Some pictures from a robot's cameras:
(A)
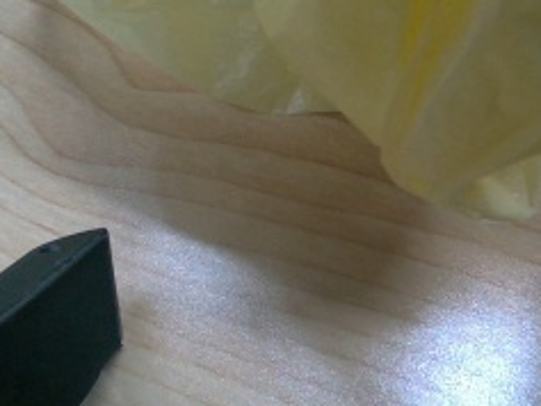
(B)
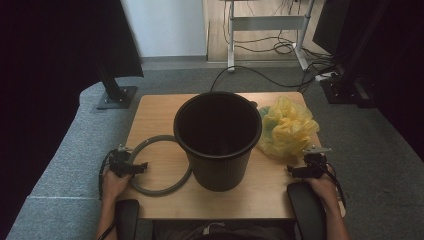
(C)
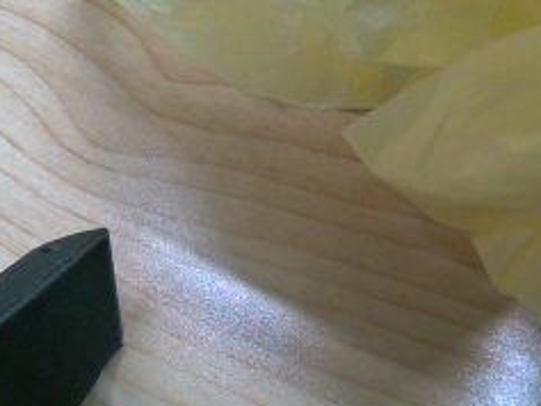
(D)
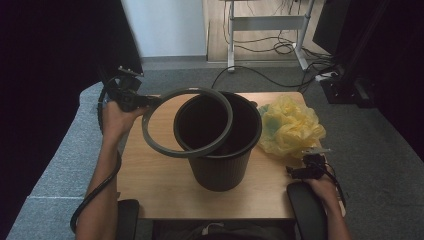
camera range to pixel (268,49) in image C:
4 inches.
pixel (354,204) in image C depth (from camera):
4 inches.
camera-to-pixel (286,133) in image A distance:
5 inches.
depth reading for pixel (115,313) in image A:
4 inches.
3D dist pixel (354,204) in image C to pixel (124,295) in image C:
2 inches.
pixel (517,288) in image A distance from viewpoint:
4 inches.
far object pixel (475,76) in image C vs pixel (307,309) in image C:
Pixel (307,309) in image C.
